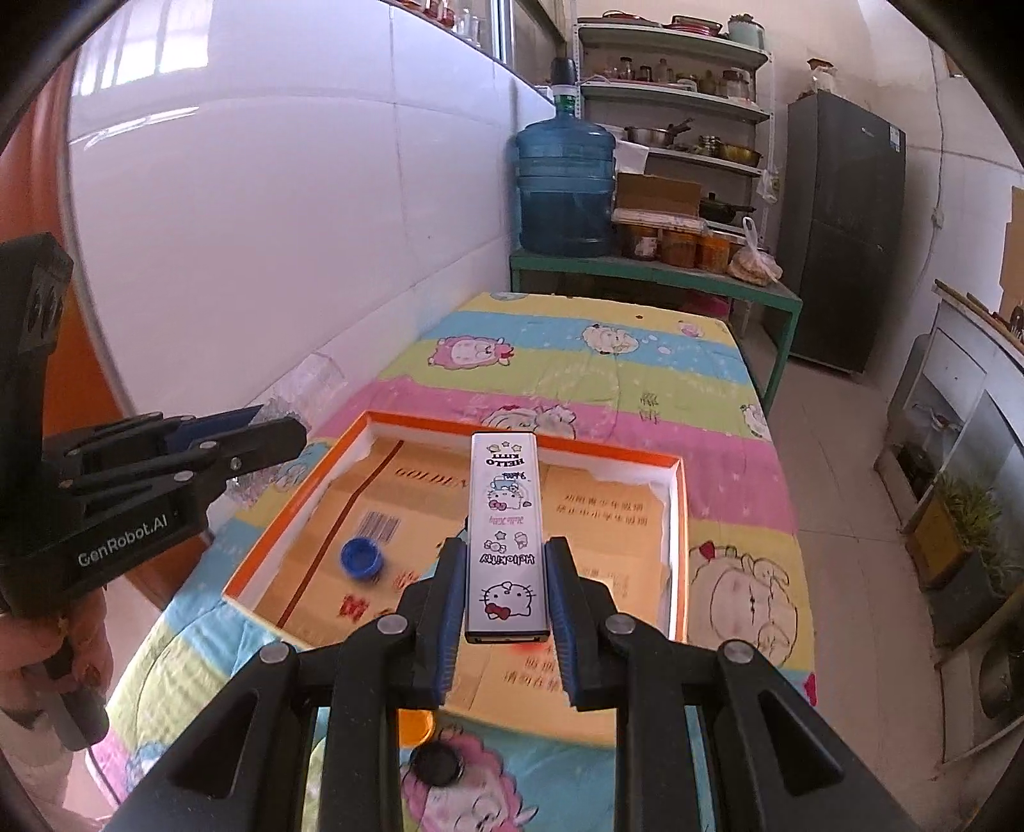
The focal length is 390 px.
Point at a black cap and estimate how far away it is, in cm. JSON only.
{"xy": [438, 763], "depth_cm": 16.1}
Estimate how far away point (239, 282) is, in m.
0.273
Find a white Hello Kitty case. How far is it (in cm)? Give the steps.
Location: (505, 537)
Edges: (468, 537), (542, 537)
Size in the image = 542 - 468 = 74 px
Real size ≈ 2.4 cm
Depth = focal length * real size / size in the image = 390 * 2.4 / 74 = 12.6 cm
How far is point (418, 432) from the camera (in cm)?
37.3
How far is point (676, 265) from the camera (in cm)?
91.9
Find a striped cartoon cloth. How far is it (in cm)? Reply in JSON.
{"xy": [608, 378], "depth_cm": 47.2}
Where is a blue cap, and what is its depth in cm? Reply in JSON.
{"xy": [361, 557], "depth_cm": 26.6}
